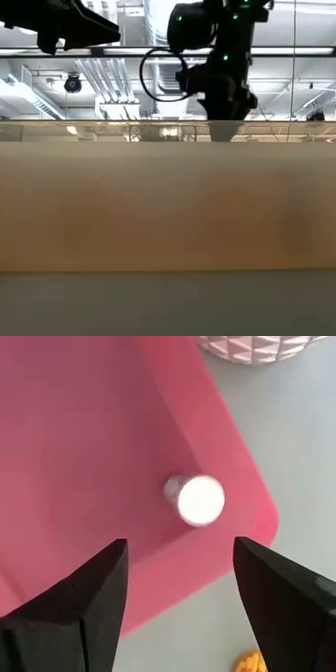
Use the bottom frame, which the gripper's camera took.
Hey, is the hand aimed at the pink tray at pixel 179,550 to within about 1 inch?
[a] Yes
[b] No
[b]

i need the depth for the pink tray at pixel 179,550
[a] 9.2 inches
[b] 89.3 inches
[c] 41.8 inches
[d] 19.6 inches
[a]

